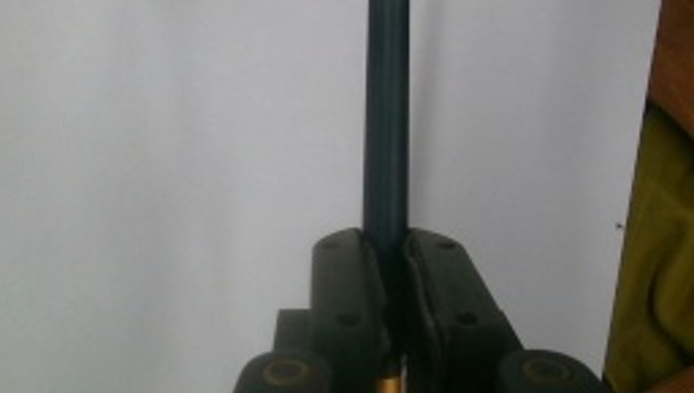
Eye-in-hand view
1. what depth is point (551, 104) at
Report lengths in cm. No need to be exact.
Roughly 20 centimeters.
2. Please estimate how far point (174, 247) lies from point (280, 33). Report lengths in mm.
My estimate is 77 millimeters.
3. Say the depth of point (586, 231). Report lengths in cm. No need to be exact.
It's roughly 19 centimeters from the lens.
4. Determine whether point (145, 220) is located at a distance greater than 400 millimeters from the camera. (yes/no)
no
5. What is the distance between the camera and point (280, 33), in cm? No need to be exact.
About 19 centimeters.
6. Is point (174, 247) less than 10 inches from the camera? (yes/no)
yes
